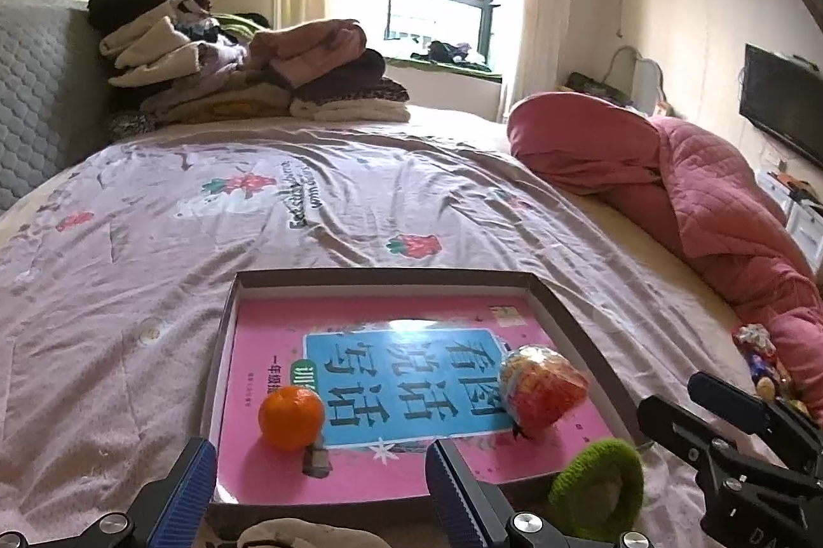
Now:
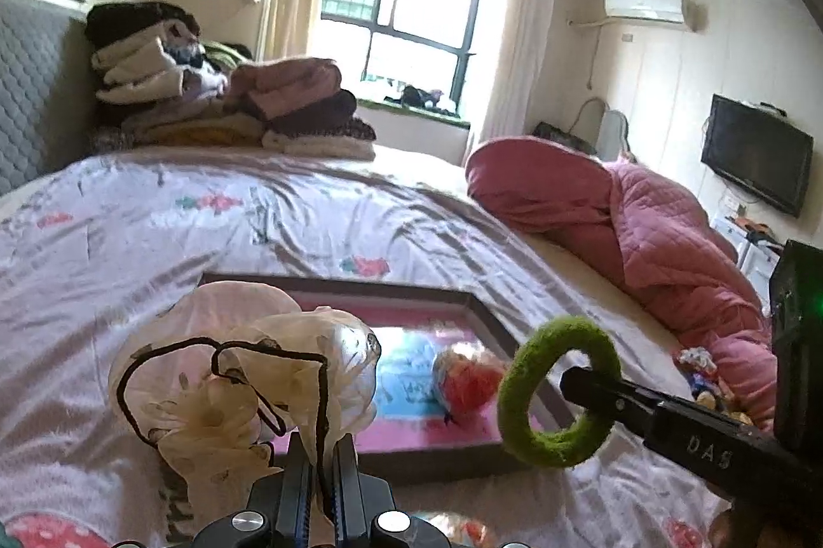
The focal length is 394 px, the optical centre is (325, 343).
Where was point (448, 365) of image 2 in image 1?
[519, 376]
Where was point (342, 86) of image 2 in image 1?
[368, 46]
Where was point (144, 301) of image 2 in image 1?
[175, 309]
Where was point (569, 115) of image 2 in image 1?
[601, 64]
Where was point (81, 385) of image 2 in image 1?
[113, 418]
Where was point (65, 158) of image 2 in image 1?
[85, 148]
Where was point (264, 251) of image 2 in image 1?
[303, 236]
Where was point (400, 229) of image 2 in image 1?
[447, 199]
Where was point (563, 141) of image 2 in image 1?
[599, 92]
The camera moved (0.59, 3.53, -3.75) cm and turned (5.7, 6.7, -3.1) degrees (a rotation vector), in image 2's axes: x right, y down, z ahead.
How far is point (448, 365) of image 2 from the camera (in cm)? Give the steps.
In image 1: (519, 376)
Lens distortion: too large to triangulate
Depth ≈ 28.3 cm
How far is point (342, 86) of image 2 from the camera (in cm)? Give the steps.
In image 1: (368, 46)
Lens distortion: too large to triangulate
Depth ≈ 110.4 cm
